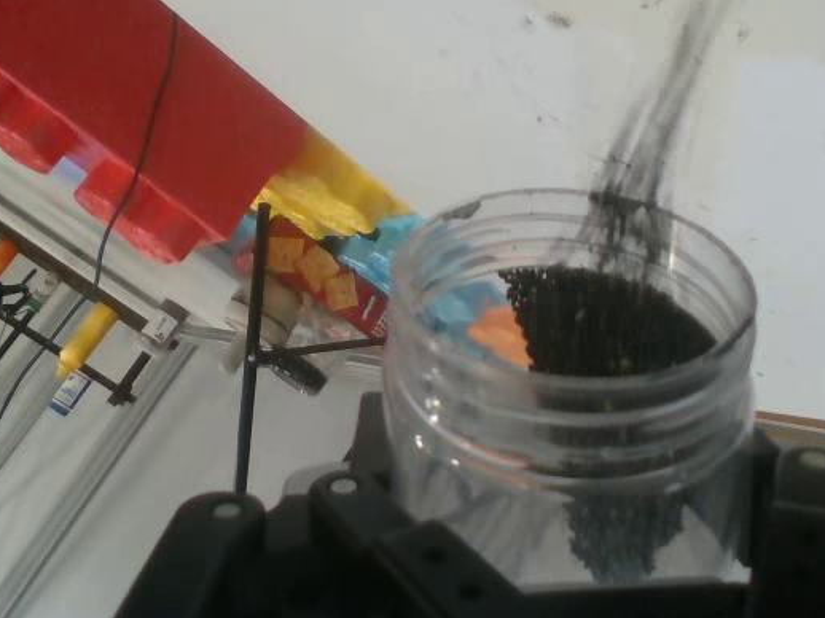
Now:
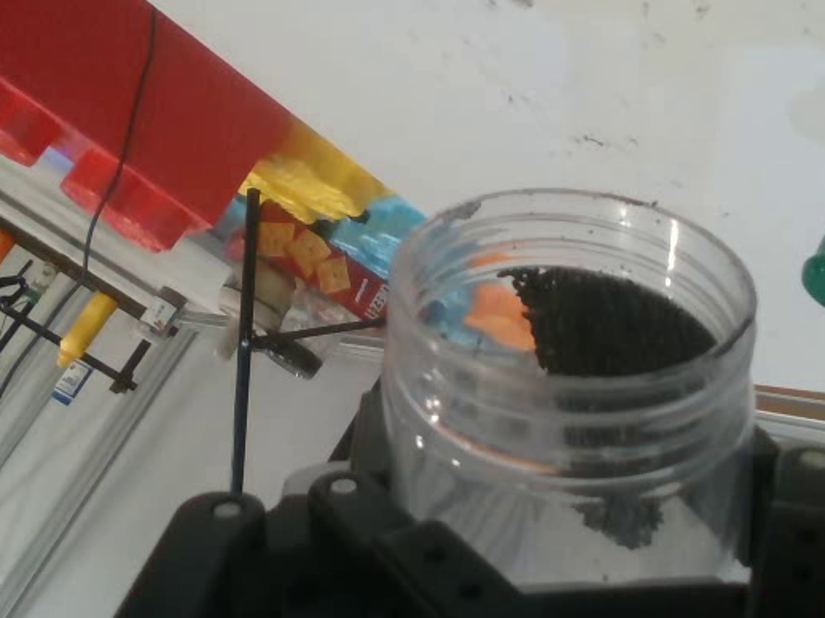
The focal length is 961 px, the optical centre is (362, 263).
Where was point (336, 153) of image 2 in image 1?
[351, 170]
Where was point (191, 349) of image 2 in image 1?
[190, 363]
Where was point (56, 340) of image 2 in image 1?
[56, 350]
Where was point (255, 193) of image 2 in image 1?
[266, 207]
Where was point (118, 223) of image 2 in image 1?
[131, 233]
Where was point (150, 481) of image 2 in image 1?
[145, 495]
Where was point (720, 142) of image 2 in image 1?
[752, 167]
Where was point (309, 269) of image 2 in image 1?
[318, 285]
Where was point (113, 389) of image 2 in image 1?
[111, 401]
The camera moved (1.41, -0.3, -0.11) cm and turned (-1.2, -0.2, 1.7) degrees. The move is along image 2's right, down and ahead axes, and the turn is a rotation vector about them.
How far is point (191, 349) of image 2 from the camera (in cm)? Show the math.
Match in image 1: (190, 363)
Lens distortion: small
With the camera's turn undone = (190, 363) rotated by (1.2, 0.2, -1.7) degrees = (197, 348)
Shift in x = 197 - 191 = 6 px, too small to triangulate
Depth by eye ≈ 255.0 cm
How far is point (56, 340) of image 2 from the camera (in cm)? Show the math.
Match in image 1: (56, 350)
Lens distortion: small
With the camera's turn undone = (56, 350) rotated by (1.2, 0.2, -1.7) degrees = (63, 339)
Shift in x = 63 - 56 = 7 px, too small to triangulate
Depth by eye ≈ 209.6 cm
